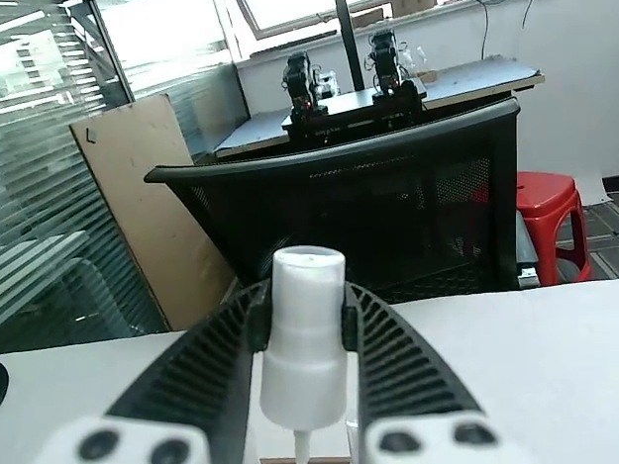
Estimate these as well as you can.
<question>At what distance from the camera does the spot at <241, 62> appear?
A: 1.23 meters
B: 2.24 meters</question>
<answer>B</answer>
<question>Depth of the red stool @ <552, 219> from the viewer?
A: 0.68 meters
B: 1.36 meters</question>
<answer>B</answer>
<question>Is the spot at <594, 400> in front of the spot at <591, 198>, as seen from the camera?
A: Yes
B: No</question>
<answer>A</answer>
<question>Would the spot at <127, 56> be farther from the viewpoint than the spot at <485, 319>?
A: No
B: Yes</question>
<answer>B</answer>
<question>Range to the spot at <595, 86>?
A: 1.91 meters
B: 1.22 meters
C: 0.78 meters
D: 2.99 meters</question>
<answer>A</answer>
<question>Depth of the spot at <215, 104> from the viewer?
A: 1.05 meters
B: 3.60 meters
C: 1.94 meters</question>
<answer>C</answer>
